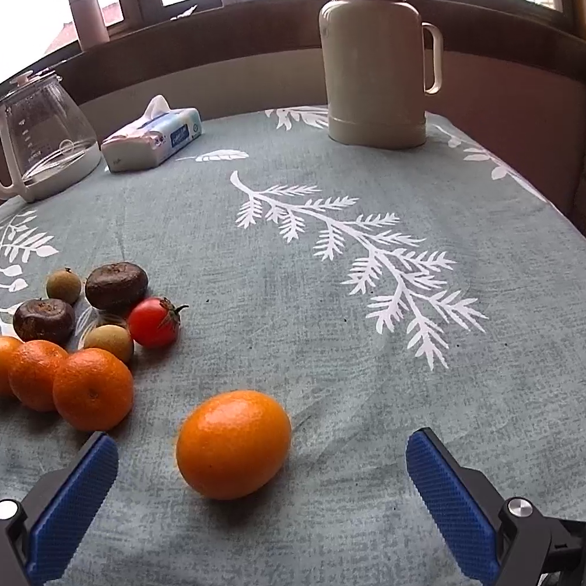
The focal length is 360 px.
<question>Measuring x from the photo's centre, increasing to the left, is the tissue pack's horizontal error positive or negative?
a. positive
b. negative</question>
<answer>a</answer>
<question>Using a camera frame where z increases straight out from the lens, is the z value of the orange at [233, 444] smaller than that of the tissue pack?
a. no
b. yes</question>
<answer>b</answer>
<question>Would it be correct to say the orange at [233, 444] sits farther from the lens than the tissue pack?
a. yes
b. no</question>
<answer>b</answer>
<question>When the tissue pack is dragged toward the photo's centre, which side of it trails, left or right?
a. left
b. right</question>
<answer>a</answer>
